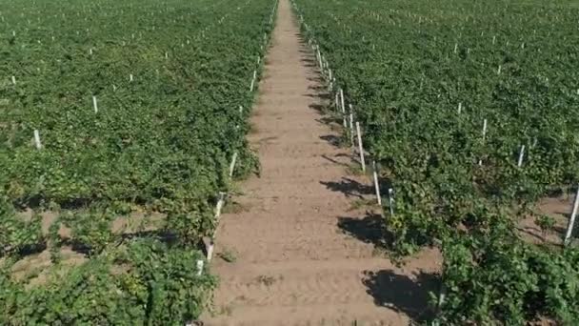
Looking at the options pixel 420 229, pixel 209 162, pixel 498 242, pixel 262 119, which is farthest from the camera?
pixel 262 119

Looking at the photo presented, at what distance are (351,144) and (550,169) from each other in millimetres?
5515

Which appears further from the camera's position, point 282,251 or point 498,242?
point 282,251

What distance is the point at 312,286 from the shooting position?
9.30 meters

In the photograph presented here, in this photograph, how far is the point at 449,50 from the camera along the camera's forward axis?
2805cm

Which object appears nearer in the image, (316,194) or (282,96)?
(316,194)

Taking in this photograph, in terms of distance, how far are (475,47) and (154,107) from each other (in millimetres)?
18702

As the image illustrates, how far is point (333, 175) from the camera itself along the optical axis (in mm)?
14086

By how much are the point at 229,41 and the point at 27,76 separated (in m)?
11.5

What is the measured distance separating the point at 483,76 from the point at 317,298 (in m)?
15.1

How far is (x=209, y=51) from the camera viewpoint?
2758 cm

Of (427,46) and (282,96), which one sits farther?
(427,46)

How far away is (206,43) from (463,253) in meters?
25.0

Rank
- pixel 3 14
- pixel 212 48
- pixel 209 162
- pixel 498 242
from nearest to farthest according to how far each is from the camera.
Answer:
pixel 498 242 < pixel 209 162 < pixel 212 48 < pixel 3 14

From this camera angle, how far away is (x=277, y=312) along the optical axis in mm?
8664

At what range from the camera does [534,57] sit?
25.2m

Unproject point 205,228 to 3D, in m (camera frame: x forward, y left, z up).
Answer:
(9.73, 1.44, -1.11)

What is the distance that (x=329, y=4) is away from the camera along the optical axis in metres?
58.3

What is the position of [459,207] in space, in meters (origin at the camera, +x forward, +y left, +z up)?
(10.05, -2.99, -0.78)

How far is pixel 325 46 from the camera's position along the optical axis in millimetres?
29906

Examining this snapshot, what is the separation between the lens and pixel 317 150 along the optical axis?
15961 millimetres

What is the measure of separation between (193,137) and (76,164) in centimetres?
263

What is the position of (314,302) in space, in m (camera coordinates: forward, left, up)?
(8.87, -0.39, -2.17)
